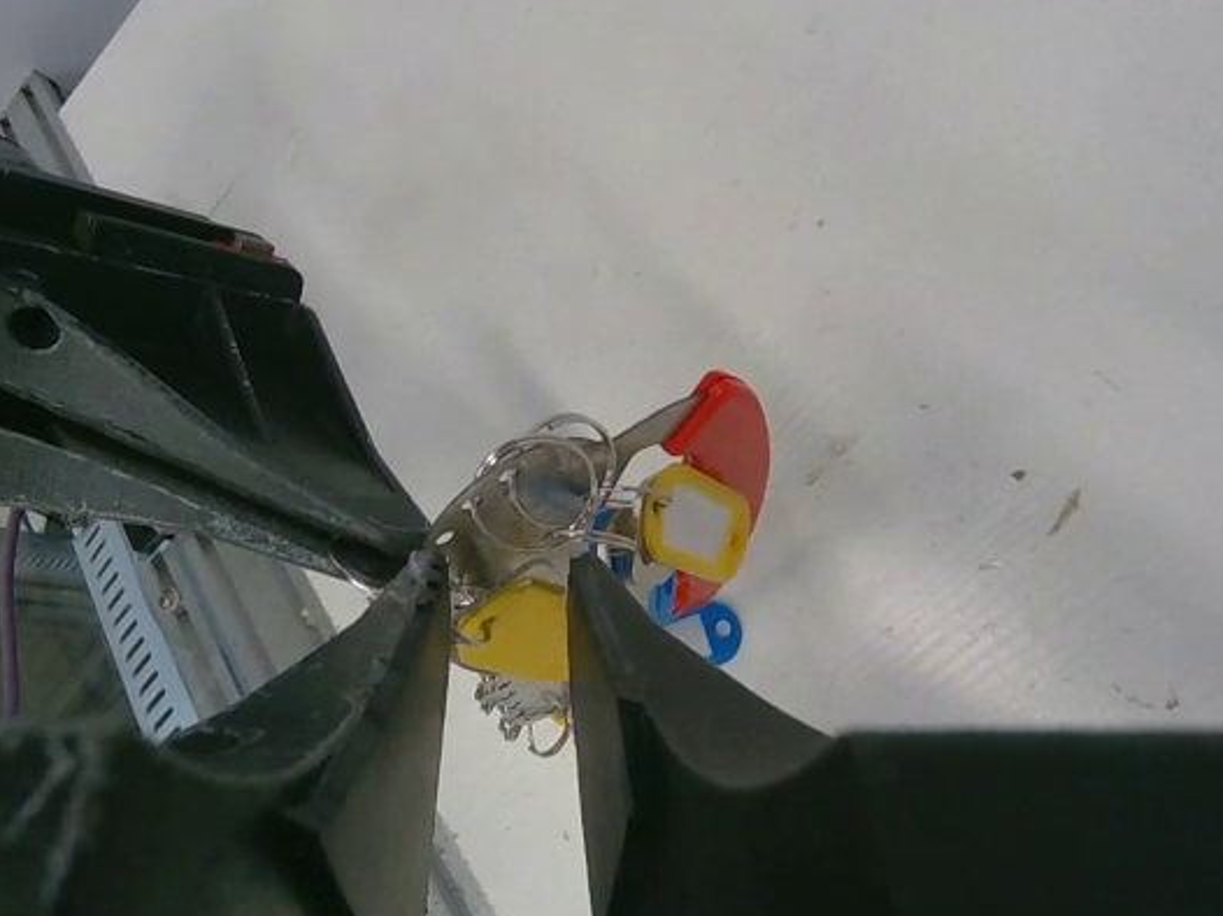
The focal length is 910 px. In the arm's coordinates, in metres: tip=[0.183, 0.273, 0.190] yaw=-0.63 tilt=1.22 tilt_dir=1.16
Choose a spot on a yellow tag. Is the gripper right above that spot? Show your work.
Yellow tag: at (696, 517)
Spot straight below the gripper: (790, 647)
Gap right in the picture ≈ 0.010 m (measured in the arm's xy plane; from this camera angle, the point appears left of the landing spot)
Gap up in the picture ≈ 0.021 m
Picture right, in the arm's axes = (cos(yaw), sin(yaw)) = (cos(-0.63), sin(-0.63)) = (0.808, -0.589)
Picture up, in the arm's axes = (-sin(yaw), cos(yaw)) = (0.589, 0.808)
Move = gap right × picture right + gap up × picture up = 0.010 × (0.808, -0.589) + 0.021 × (0.589, 0.808) = (0.020, 0.011) m
Goal = tip + move = (0.183, 0.273) + (0.020, 0.011) = (0.203, 0.284) m
Distance to move = √(0.020² + 0.011²) = 0.023 m
Lined up (within 0.02 m)? 0.023 ≥ 0.02, so no
